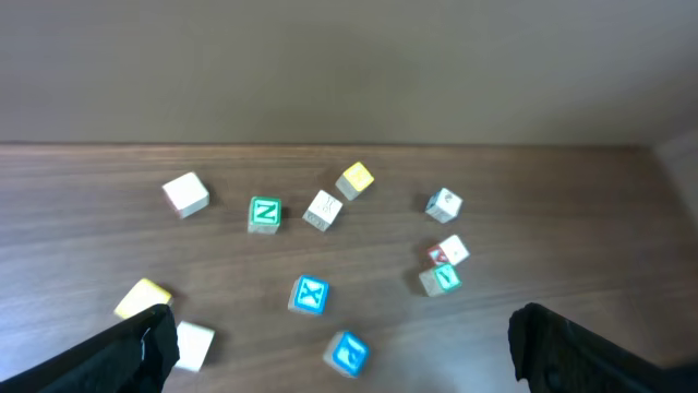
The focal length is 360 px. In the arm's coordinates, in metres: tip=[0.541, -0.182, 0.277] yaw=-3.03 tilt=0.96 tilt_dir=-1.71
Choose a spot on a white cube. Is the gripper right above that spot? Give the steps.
White cube: pixel (185, 190)
Spot straight below the gripper: (248, 357)
Offset right in the image ≈ -0.082 m
Offset up in the image ≈ 0.148 m
Image right, in the arm's axes = (cos(yaw), sin(yaw)) = (cos(-3.03), sin(-3.03)) = (-0.994, -0.111)
Image up, in the arm's axes = (-sin(yaw), cos(yaw)) = (0.111, -0.994)
Move = offset right × image right + offset up × image up = -0.082 × (-0.994, -0.111) + 0.148 × (0.111, -0.994) = (0.098, -0.138) m
Target = tip + move = (0.541, -0.182) + (0.098, -0.138) = (0.639, -0.320) m
Length of the move = √(0.098² + (-0.138)²) = 0.169 m
Lined up (within 0.02 m)? 0.169 ≥ 0.02, so no
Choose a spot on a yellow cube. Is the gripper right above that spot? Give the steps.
Yellow cube: pixel (146, 295)
Spot straight below the gripper: (248, 357)
Offset right in the image ≈ -0.093 m
Offset up in the image ≈ 0.046 m
Image right, in the arm's axes = (cos(yaw), sin(yaw)) = (cos(-3.03), sin(-3.03)) = (-0.994, -0.111)
Image up, in the arm's axes = (-sin(yaw), cos(yaw)) = (0.111, -0.994)
Move = offset right × image right + offset up × image up = -0.093 × (-0.994, -0.111) + 0.046 × (0.111, -0.994) = (0.098, -0.035) m
Target = tip + move = (0.541, -0.182) + (0.098, -0.035) = (0.639, -0.217) m
Length of the move = √(0.098² + (-0.035)²) = 0.104 m
Lined up (within 0.02 m)? 0.104 ≥ 0.02, so no
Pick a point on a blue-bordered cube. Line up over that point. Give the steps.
Blue-bordered cube: pixel (311, 288)
Spot straight below the gripper: (248, 357)
Offset right in the image ≈ 0.050 m
Offset up in the image ≈ 0.063 m
Image right, in the arm's axes = (cos(yaw), sin(yaw)) = (cos(-3.03), sin(-3.03)) = (-0.994, -0.111)
Image up, in the arm's axes = (-sin(yaw), cos(yaw)) = (0.111, -0.994)
Move = offset right × image right + offset up × image up = 0.050 × (-0.994, -0.111) + 0.063 × (0.111, -0.994) = (-0.043, -0.068) m
Target = tip + move = (0.541, -0.182) + (-0.043, -0.068) = (0.498, -0.250) m
Length of the move = √((-0.043)² + (-0.068)²) = 0.080 m
Lined up before the move (within 0.02 m)? 0.080 ≥ 0.02, so no
